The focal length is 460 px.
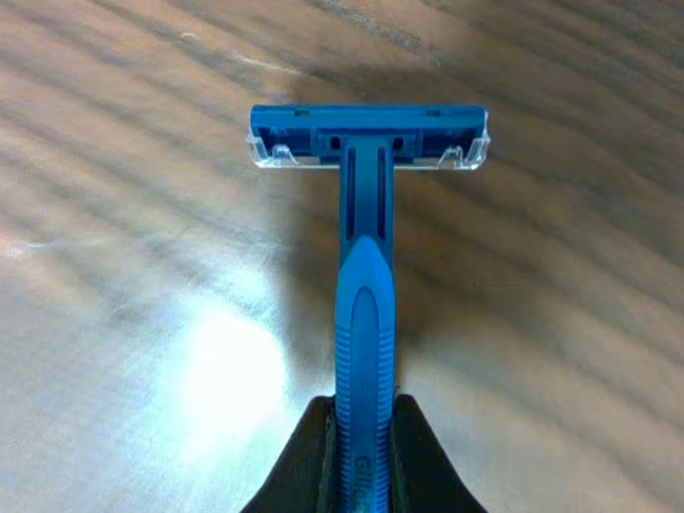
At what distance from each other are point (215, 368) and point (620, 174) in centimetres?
10.6

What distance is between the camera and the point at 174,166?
0.351 ft

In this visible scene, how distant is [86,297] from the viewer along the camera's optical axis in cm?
11.5

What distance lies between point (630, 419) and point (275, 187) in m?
0.10

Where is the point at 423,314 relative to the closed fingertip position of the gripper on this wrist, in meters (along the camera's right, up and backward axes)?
(0.019, 0.020, -0.015)

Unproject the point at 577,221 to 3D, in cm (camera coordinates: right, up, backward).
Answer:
(5.4, 0.8, -10.4)

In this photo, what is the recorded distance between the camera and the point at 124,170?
0.11 metres

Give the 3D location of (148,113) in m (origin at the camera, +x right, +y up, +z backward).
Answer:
(-0.044, 0.032, -0.105)

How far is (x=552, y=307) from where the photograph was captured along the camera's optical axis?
10.8 cm

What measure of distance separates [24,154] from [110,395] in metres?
0.06

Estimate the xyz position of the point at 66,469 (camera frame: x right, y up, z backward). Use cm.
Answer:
(-7.5, -5.8, -12.6)

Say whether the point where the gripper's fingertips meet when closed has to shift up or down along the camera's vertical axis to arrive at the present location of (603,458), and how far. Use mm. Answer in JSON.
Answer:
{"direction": "down", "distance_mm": 17}

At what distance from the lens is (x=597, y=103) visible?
0.322 ft

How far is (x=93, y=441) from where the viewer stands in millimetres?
123

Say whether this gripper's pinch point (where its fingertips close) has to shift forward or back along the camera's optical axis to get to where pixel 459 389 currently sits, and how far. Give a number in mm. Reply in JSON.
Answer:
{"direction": "forward", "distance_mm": 19}

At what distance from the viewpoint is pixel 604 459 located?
0.378 ft

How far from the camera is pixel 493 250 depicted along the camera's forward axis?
0.11 meters

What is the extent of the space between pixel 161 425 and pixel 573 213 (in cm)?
11.5

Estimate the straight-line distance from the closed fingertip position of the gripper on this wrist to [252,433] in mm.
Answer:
37

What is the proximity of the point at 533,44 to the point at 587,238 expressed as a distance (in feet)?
0.15

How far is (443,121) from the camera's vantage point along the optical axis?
0.266 feet

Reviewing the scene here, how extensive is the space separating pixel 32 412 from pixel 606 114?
0.16 m
